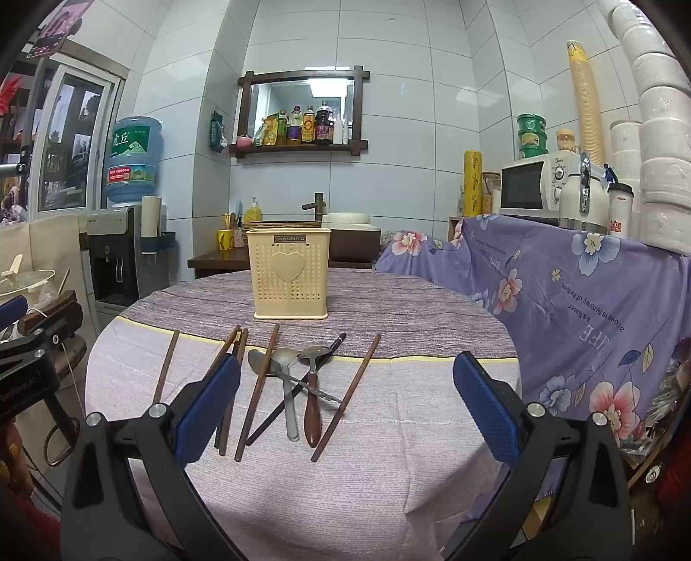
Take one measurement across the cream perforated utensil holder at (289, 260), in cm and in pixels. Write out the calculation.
Real size ≈ 13.2 cm
Edges: (251, 273), (327, 273)
Apparent size = 327 − 251 = 76 px
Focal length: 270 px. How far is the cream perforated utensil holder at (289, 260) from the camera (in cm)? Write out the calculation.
Depth = focal length × real size / apparent size = 270 × 13.2 / 76 = 46.9 cm
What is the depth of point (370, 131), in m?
1.33
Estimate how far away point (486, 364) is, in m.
0.32
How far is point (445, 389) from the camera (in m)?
0.27
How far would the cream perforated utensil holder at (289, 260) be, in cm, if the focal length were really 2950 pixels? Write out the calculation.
Depth = focal length × real size / apparent size = 2950 × 13.2 / 76 = 512.4 cm
